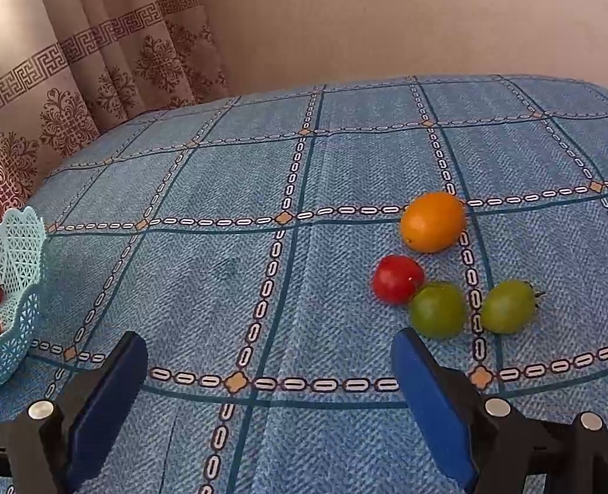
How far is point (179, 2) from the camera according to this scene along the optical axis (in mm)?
819

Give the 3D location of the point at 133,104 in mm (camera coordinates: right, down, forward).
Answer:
(-336, -287, 632)

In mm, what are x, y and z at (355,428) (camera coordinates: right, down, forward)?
(25, 84, 154)

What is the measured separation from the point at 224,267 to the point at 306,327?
0.08 meters

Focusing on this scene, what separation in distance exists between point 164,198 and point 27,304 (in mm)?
163

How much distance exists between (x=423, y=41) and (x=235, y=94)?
0.62 meters

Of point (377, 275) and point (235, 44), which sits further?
point (235, 44)

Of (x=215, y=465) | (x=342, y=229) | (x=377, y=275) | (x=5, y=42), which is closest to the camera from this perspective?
(x=215, y=465)

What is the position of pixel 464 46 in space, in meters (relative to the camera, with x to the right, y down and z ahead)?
(0.486, -0.575, 0.876)

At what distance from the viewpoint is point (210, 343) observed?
20.2cm

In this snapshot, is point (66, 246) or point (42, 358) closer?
point (42, 358)

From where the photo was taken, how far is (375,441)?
5.81 inches

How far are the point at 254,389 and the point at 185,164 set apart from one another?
0.25 meters

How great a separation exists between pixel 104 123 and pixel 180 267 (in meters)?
0.48

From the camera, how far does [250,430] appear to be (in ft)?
0.53

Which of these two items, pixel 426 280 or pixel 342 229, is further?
pixel 342 229

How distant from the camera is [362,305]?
0.666ft

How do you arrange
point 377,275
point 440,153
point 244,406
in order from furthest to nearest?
point 440,153
point 377,275
point 244,406

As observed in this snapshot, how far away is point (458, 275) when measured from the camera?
204mm

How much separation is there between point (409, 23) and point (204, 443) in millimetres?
1075

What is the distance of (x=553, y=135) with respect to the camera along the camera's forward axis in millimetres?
276

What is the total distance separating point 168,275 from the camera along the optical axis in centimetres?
24.1

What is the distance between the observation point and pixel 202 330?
0.688 ft
